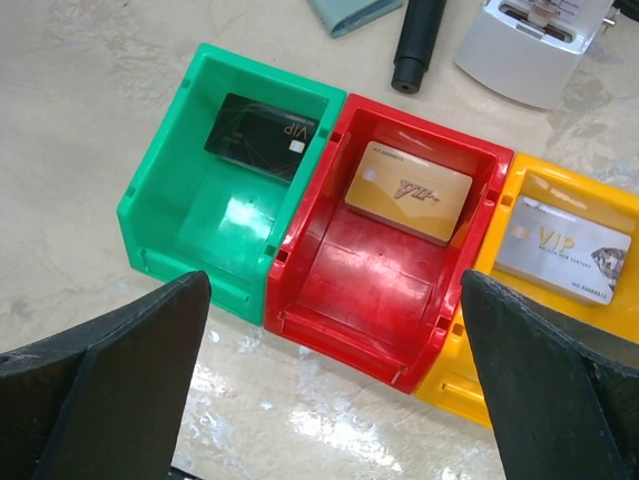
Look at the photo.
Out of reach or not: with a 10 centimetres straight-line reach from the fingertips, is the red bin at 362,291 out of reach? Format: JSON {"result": true}
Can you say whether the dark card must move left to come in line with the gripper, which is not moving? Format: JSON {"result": false}
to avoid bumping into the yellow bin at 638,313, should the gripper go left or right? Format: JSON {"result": "left"}
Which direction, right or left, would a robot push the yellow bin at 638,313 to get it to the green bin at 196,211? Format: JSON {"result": "left"}
